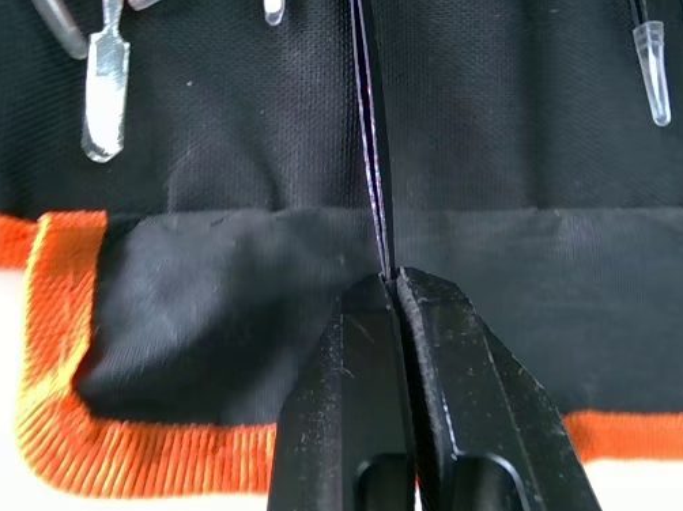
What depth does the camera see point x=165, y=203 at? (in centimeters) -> roughly 10.0 centimeters
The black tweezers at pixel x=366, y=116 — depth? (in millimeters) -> roughly 110 millimeters
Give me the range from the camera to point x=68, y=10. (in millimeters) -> roughly 96 millimeters
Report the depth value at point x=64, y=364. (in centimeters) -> roughly 8.9 centimeters
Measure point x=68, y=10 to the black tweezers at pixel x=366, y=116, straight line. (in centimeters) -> roughly 5.9 centimeters
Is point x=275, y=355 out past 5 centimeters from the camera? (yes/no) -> yes
